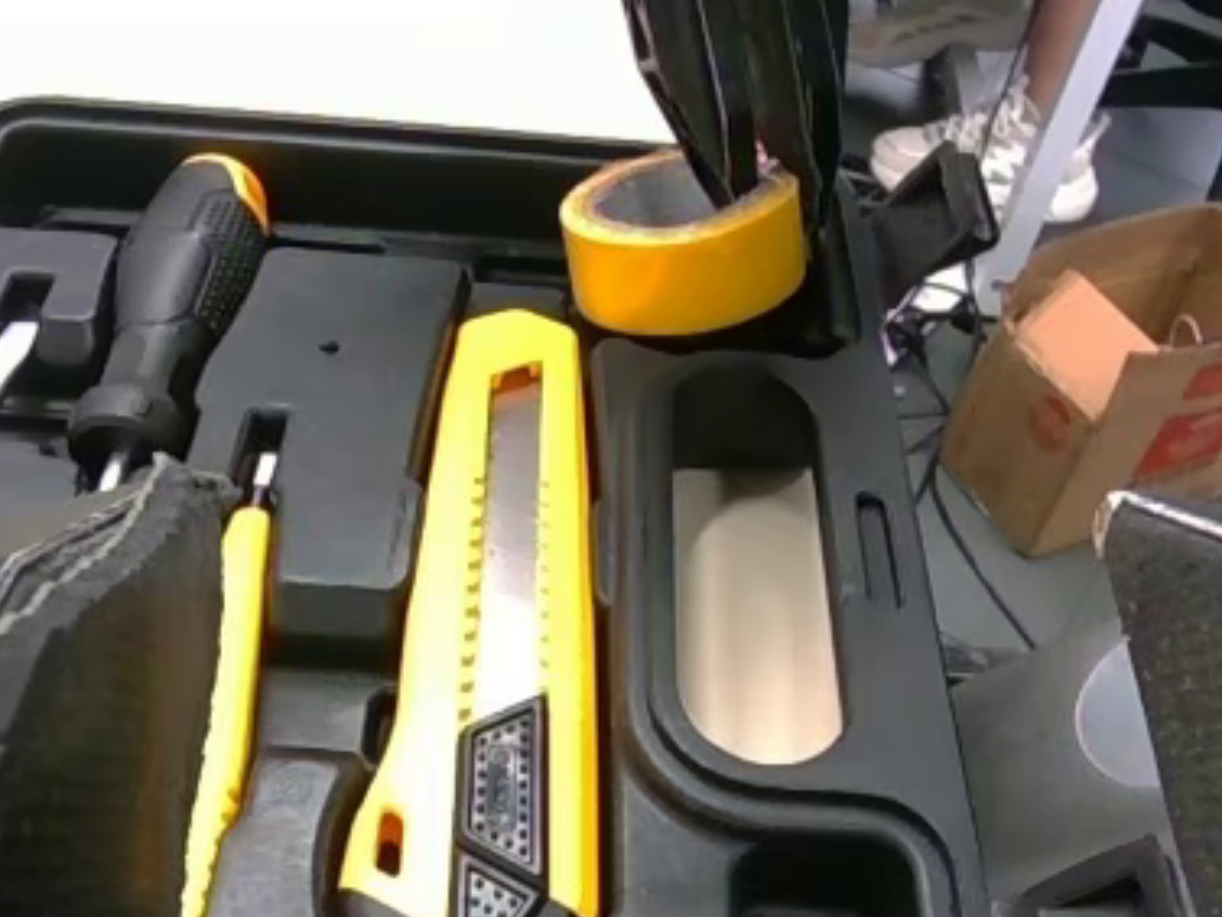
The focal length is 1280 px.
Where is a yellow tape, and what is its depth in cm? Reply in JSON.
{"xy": [667, 265], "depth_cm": 23.0}
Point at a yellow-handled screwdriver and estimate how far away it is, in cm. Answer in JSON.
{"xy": [190, 255], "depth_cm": 24.2}
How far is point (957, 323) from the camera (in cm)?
130.5
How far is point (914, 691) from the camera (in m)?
0.19
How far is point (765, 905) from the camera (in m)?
0.18
